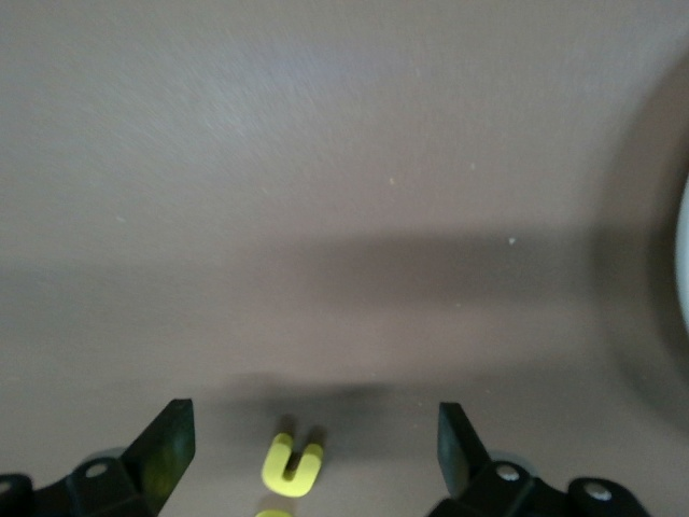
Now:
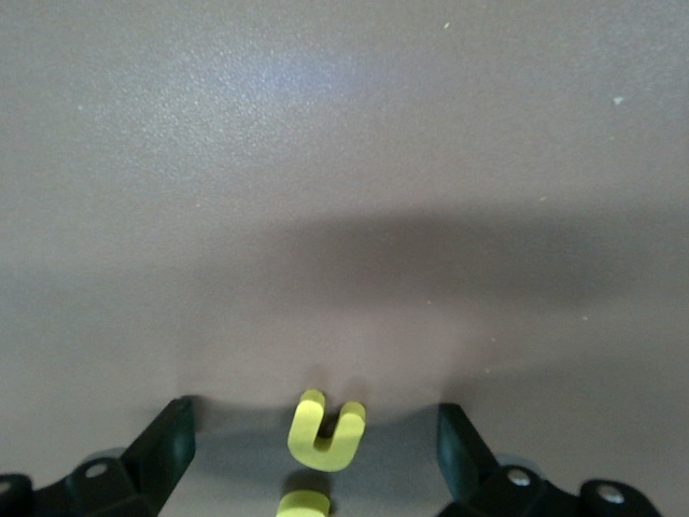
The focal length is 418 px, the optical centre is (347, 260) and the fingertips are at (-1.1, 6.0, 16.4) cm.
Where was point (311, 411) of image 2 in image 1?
[281, 451]
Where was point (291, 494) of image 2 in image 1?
[263, 512]
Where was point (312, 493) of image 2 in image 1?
[281, 513]
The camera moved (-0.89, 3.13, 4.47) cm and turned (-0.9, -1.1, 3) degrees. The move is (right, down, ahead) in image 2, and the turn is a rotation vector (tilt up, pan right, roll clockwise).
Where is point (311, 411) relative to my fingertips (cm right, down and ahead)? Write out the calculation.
Same point in image 1: (281, 451)
Lens distortion: small
Without the rotation = (281, 451) rotated by (0.9, 1.1, -3) degrees = (299, 446)
Disparity in y = 446 − 411 = 35 px
Pixels from centre = 446 − 260 = 186 px
Depth = (focal length × move down − pixels from centre × move ahead) / disparity = (418 × 3.13 − 186 × 4.47) / 35 = (1308.34 − 831.42) / 35 = 476.92 / 35 = 13.6 cm
Right of the camera = (x − centre x) × depth / focal length = (311 − 347) × 13.6 / 418 = -1.2 cm
Down from the camera = (y − centre y) × depth / focal length = (411 − 260) × 13.6 / 418 = 4.9 cm
Offset = (right, down, depth) − fingertips = (-1.2, 4.9, 13.6) − (-1.1, 6.0, 16.4) = (-0.1, -1.1, -2.8) cm
Would closing now pinch that exact spot? maybe
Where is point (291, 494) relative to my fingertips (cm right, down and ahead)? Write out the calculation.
Same point in image 1: (263, 512)
Lens distortion: small, but the parallax is too slight for a reliable depth
Depth ≈ 15.0 cm
Right of the camera = (x − centre x) × depth / focal length = (291 − 347) × 15.0 / 418 = -2.0 cm
Down from the camera = (y − centre y) × depth / focal length = (494 − 260) × 15.0 / 418 = 8.4 cm
Offset = (right, down, depth) − fingertips = (-2.0, 8.4, 15.0) − (-1.1, 6.0, 16.4) = (-0.9, 2.4, -1.4) cm
Would closing now pinch that exact spot? no
